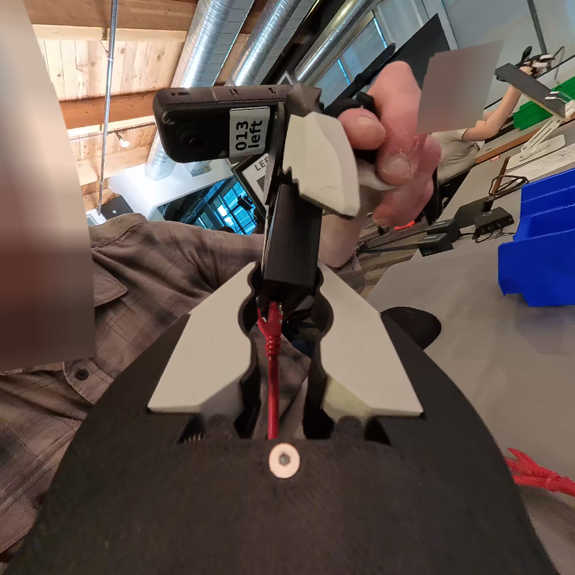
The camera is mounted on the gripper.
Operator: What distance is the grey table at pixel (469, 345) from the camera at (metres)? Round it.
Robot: About 0.33 m
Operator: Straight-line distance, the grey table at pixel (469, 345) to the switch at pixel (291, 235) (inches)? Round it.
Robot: About 13 in
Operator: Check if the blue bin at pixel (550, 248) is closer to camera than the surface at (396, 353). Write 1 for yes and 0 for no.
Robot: 0
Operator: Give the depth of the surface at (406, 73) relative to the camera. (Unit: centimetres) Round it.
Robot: About 15 cm
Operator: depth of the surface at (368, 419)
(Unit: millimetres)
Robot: About 63 mm
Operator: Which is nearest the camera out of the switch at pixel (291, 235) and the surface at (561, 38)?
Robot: The switch at pixel (291, 235)
